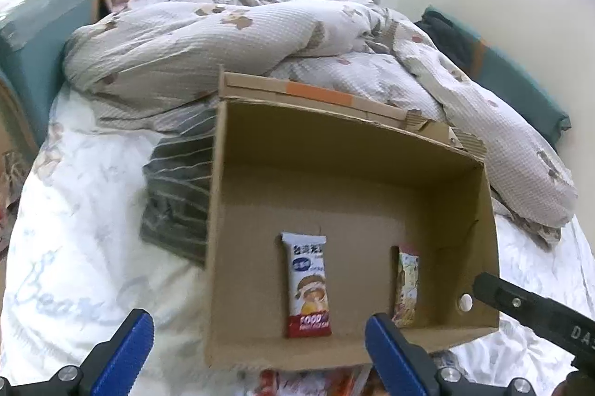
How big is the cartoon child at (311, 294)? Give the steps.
True span: about 3.6 cm
Endpoints: (309, 275), (313, 313)
Span in pixels = sqrt((313 - 309)^2 + (313 - 275)^2) = 38 px
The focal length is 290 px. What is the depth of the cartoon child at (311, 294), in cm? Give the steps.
Depth = focal length * true span / span in pixels = 290 * 3.6 / 38 = 27.5 cm
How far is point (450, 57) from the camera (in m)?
0.831
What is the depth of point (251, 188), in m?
0.288
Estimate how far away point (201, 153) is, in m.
0.287
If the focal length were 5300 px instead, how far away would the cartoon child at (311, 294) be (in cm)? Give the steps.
Depth = focal length * true span / span in pixels = 5300 * 3.6 / 38 = 502.1 cm
